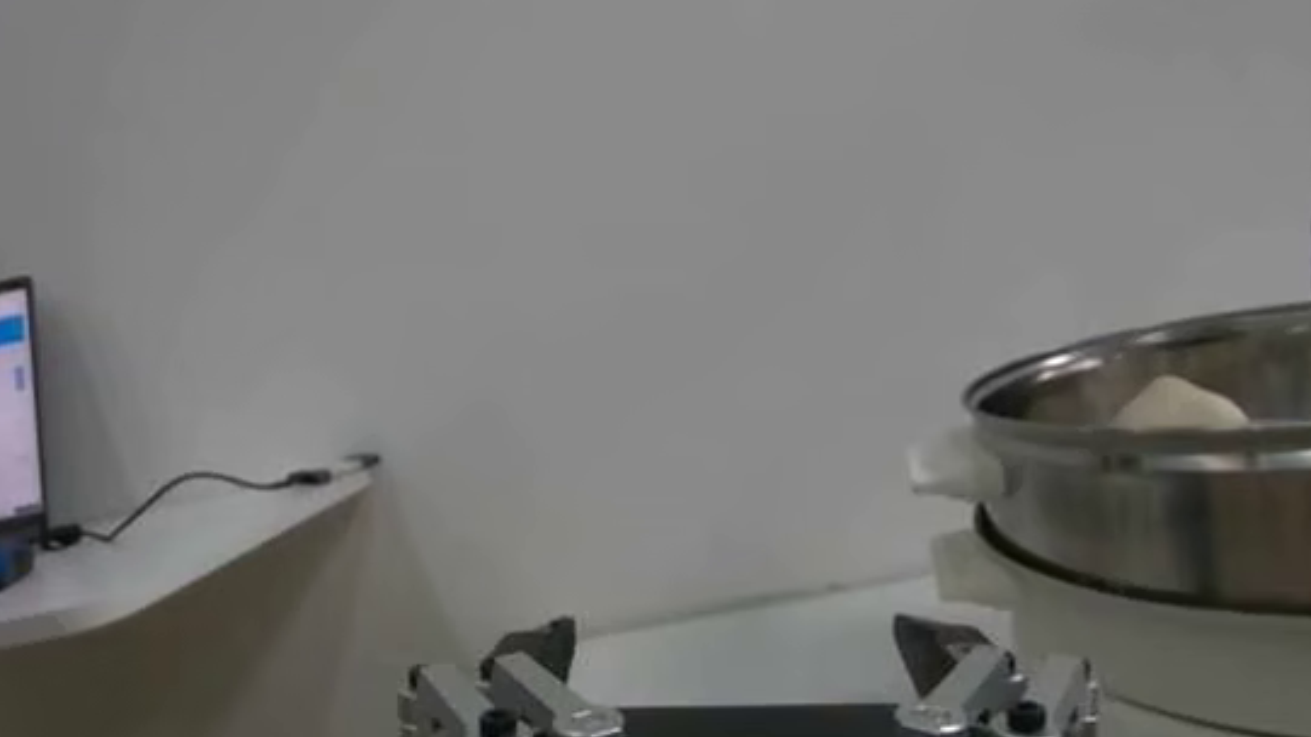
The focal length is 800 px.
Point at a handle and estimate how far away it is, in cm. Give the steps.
Position in the image: (955, 471)
Opposite edges: (913, 479), (995, 458)
Apparent size = sqrt((995 - 913)^2 + (479 - 458)^2) = 85 px
Actual size: about 4.2 cm
Depth = focal length * actual size / apparent size = 800 * 4.2 / 85 = 39.5 cm
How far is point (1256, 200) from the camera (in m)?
0.68
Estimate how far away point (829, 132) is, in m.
0.69
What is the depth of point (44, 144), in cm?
72.0
